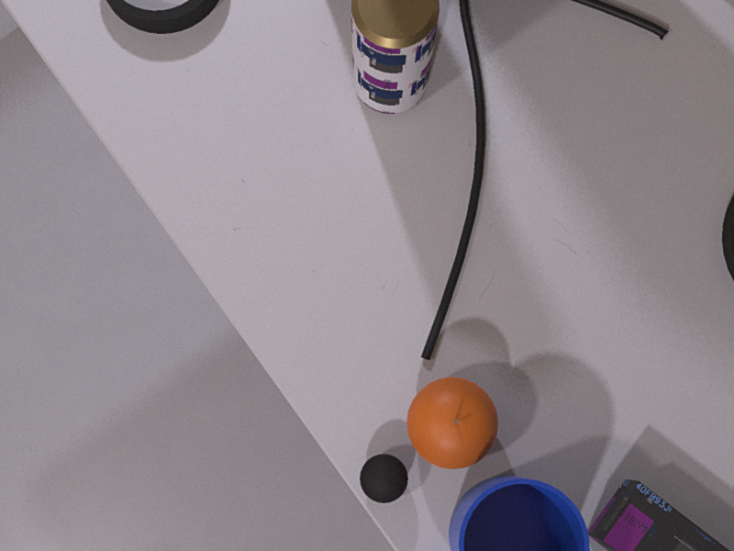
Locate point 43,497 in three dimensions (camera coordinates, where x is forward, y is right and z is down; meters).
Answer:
(1.311, -0.397, 0.272)

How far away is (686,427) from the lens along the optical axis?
28.66 inches

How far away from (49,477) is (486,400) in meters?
0.801

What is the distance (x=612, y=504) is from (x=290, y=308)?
25.3cm

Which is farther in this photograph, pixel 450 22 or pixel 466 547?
pixel 450 22

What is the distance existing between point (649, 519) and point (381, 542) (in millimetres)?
664

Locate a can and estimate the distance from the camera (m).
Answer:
[393, 51], 0.641 m

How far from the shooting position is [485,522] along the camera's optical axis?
714 mm

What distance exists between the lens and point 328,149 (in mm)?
759

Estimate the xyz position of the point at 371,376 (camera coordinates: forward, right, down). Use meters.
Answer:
(0.733, 0.003, 0.069)

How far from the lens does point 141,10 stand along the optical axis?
2.463 ft

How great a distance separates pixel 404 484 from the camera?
0.697 metres

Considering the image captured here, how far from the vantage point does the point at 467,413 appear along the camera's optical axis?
675 mm

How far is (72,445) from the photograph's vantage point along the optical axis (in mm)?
1321

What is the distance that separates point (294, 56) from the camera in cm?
77.0

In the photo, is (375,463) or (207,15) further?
(207,15)

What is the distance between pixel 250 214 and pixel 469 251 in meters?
0.156

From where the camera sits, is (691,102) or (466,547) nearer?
(466,547)
